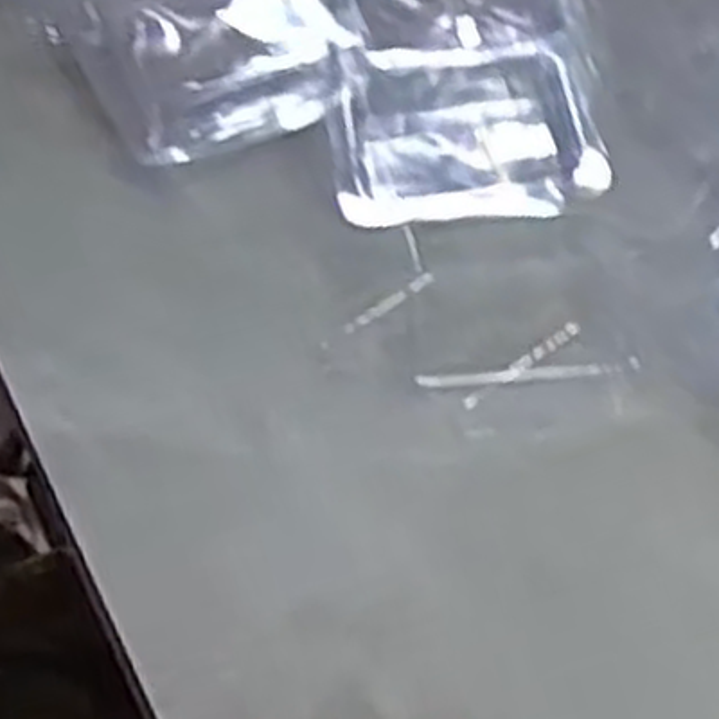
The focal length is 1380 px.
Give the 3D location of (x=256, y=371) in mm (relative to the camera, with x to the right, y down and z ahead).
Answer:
(-34, 3, 464)

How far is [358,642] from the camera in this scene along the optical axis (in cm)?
42.4

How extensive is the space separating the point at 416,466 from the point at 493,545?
3.5 centimetres

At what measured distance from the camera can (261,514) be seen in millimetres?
440

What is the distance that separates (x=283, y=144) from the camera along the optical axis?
504mm

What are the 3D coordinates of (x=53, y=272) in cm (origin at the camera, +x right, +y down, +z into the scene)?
(-10.5, -3.1, 49.1)

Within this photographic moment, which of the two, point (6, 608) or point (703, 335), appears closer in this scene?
point (703, 335)

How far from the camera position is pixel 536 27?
0.51m

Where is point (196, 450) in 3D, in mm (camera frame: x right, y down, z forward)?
(-51, 28, 452)

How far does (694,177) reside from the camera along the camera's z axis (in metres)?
0.48

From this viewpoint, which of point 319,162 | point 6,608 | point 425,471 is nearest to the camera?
point 425,471

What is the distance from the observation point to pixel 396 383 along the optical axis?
45.9 centimetres

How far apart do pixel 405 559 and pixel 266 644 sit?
0.156ft

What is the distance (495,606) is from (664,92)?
205 millimetres

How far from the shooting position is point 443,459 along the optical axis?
0.44 m

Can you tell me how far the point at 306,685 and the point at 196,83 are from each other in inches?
8.26

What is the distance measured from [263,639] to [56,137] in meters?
0.21

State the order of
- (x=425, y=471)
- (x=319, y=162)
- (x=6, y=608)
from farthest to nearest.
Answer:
1. (x=6, y=608)
2. (x=319, y=162)
3. (x=425, y=471)

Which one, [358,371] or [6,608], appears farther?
[6,608]

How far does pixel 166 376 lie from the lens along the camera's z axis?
1.526 feet

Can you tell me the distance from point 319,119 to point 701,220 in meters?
0.14

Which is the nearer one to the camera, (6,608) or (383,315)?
(383,315)

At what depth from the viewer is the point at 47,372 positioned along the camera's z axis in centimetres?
46.9
